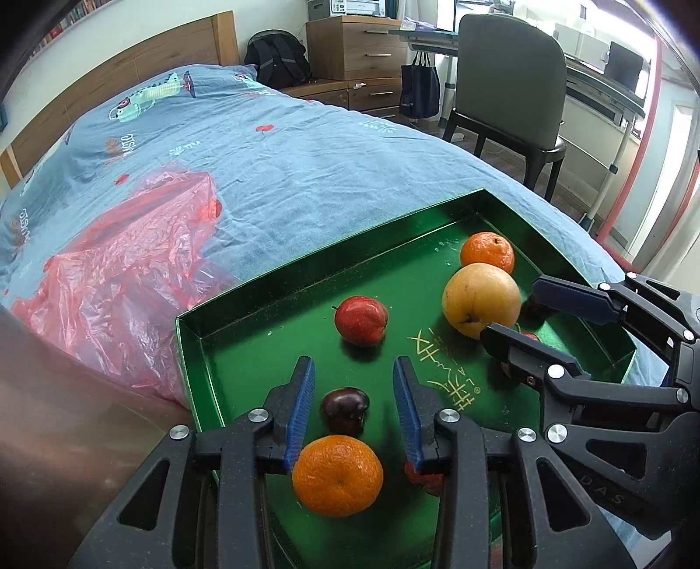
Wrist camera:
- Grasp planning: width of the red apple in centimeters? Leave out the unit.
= 3.3
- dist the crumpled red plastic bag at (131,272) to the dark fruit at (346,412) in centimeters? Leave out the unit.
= 22.4
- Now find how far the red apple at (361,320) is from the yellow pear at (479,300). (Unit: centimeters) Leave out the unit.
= 7.3
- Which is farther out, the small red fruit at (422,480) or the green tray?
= green tray
